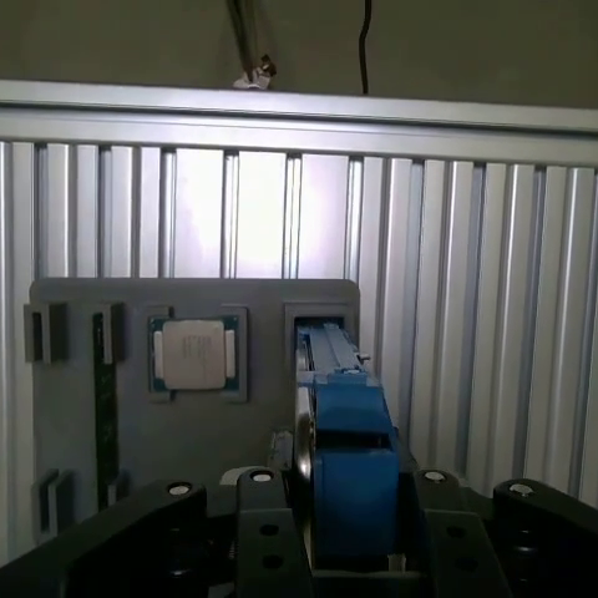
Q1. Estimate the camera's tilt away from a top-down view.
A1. Roughly 4 degrees.

